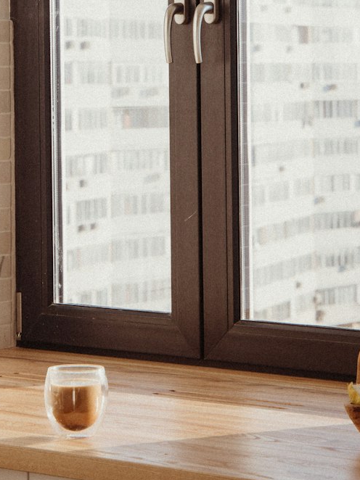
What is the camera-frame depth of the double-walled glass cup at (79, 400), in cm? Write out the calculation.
Opposite edges: (75, 364), (75, 436)
Actual span parallel to the image plane: about 11.7 cm
Apparent span = 436 - 364 = 72 px
Focal length: about 1320 px
Distance = focal length * actual span / apparent span = 1320 * 11.7 / 72 = 214.5 cm
